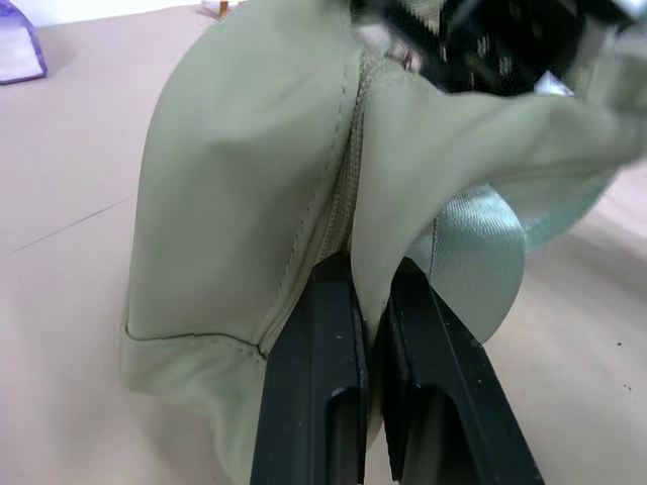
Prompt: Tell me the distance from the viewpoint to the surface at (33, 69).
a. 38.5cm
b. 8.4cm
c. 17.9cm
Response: a

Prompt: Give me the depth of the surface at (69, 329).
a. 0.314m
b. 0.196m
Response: b

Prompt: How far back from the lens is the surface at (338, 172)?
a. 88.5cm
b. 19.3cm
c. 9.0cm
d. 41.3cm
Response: c

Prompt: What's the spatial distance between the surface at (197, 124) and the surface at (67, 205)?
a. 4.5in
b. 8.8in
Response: b

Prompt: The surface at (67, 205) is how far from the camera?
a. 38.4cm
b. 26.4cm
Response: b

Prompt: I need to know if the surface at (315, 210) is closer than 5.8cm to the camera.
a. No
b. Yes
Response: a

